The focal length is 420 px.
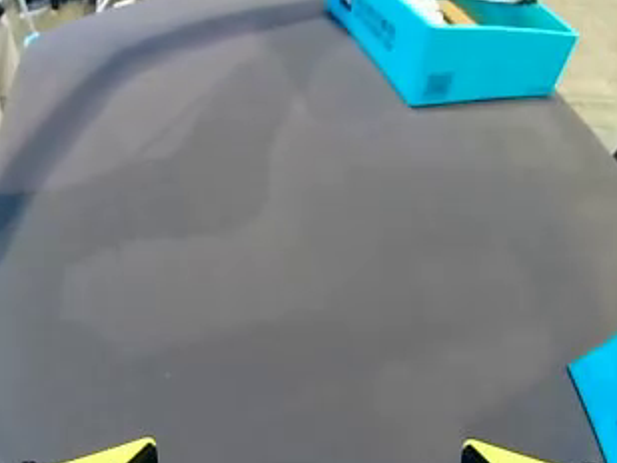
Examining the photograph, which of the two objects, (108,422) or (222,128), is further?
(222,128)

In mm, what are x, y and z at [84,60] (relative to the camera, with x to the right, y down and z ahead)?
(-421, -343, 678)

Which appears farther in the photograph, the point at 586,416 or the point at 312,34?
the point at 312,34

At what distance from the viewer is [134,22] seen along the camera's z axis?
2.476 ft

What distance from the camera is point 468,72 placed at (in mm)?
555

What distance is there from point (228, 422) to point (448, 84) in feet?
1.728

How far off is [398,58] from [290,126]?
0.639 ft

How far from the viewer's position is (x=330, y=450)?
0.332m

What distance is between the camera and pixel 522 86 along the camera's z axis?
0.607 meters

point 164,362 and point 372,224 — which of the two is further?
point 372,224

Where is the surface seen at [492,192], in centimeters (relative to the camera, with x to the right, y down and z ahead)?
(23.5, -5.6, 50.4)

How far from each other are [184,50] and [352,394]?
2.036 feet

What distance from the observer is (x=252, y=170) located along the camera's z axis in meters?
0.509

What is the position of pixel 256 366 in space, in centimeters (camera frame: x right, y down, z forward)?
(-4.9, 12.4, 37.4)

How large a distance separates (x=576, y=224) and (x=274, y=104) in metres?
0.448

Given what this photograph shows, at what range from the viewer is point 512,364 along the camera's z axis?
0.378 metres

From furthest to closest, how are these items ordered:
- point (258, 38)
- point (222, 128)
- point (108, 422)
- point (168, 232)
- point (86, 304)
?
point (258, 38)
point (222, 128)
point (168, 232)
point (86, 304)
point (108, 422)

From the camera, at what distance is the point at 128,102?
1.941 ft

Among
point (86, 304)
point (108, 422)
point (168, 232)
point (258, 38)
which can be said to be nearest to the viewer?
point (108, 422)

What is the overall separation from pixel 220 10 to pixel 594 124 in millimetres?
2033

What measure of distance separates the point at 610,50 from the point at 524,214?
3.194 metres

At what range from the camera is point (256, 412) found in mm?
349

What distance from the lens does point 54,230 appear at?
1.503 feet
